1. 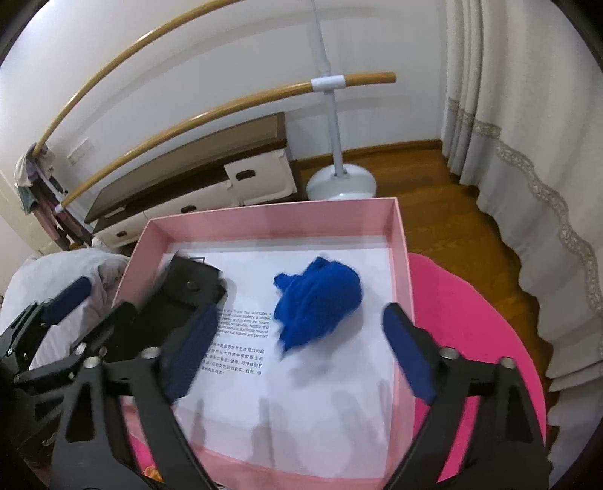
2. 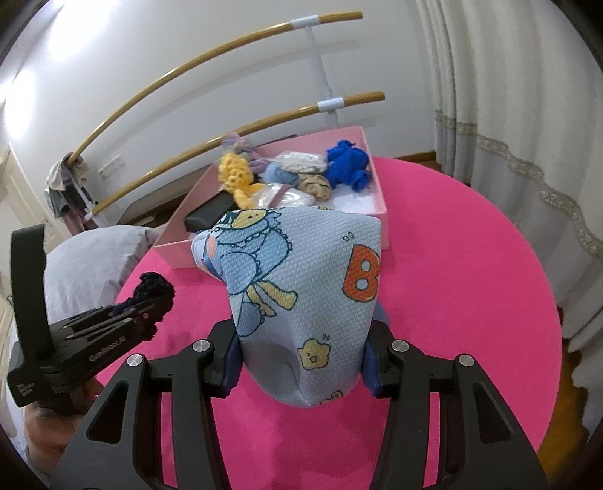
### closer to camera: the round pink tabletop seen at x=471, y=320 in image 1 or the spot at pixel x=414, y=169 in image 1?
The round pink tabletop seen at x=471, y=320 in image 1

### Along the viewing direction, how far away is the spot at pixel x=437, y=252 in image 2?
19.4 centimeters

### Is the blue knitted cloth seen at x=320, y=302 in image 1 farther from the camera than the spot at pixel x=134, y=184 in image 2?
No

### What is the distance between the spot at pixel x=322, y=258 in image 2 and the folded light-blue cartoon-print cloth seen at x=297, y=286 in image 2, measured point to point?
1.3 centimeters

